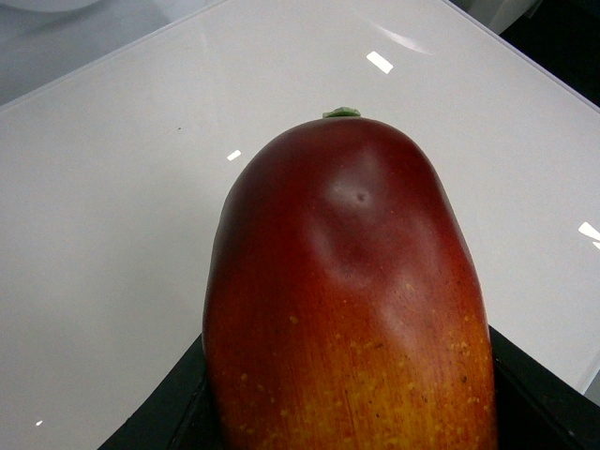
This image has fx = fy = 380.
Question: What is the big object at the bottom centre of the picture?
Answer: A red and orange mango-like fruit

Question: Tell me the distance from the viewpoint to the mango located at 348,280. Use cm. Tell me briefly.
Answer: About 6.4 centimeters.

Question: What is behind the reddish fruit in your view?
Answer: A shiny white surface is behind the fruit.

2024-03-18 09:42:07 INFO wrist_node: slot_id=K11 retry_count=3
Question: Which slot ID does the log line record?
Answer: K11

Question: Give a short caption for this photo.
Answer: Close-up above a glossy white surface

